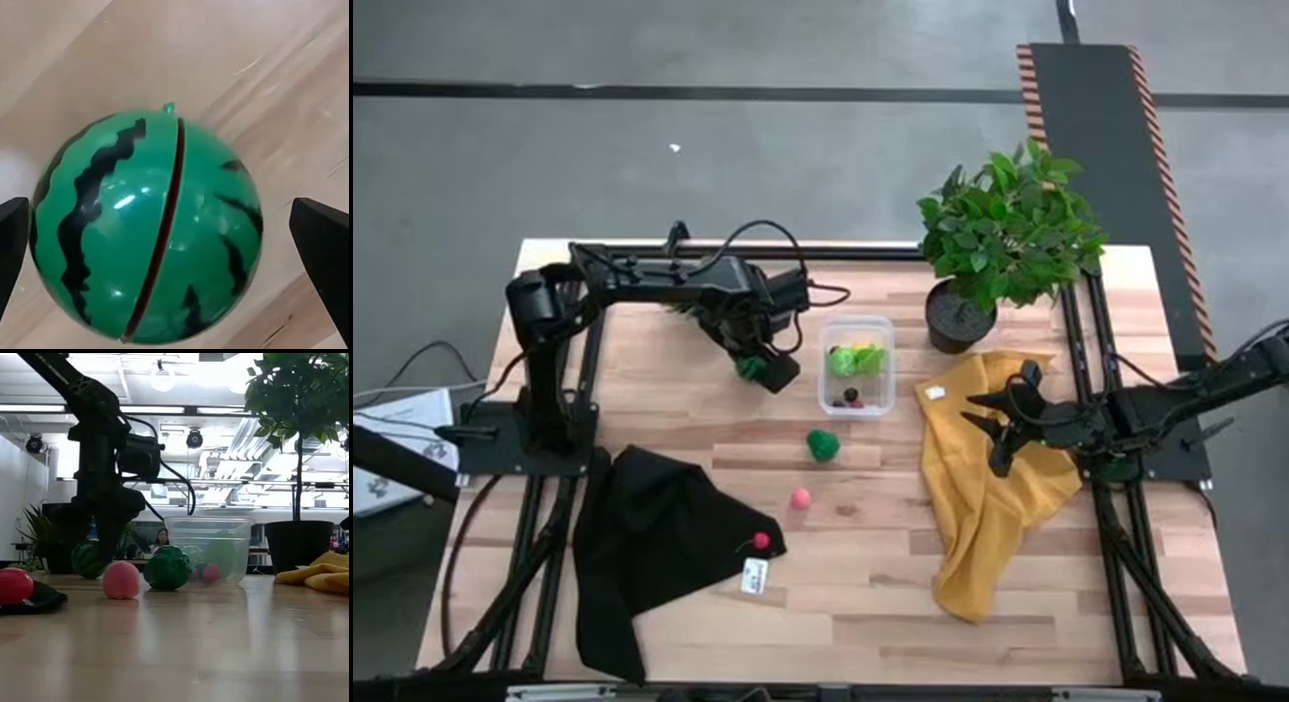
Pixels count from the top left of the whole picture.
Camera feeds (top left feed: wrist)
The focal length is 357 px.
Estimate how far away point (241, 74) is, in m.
0.118
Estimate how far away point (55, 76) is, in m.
0.112
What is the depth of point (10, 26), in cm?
10.5
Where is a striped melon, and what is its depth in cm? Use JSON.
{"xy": [147, 227], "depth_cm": 8.4}
